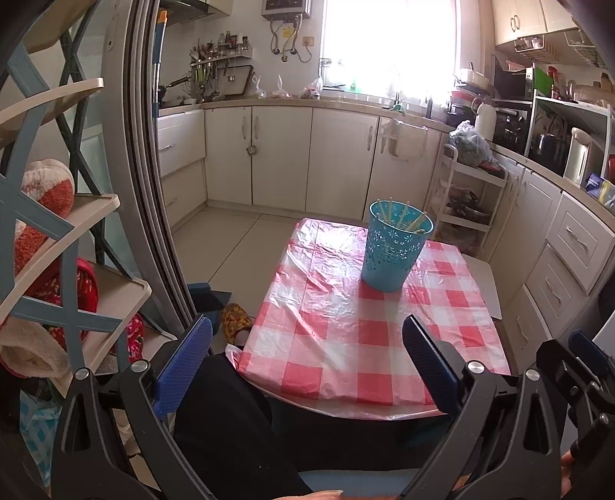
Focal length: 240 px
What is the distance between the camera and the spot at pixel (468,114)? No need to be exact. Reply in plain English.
I'd say 1133 millimetres.

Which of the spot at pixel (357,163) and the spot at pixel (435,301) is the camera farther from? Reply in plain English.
The more distant is the spot at pixel (357,163).

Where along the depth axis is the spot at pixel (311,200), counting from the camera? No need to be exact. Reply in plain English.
It's about 1481 millimetres away.

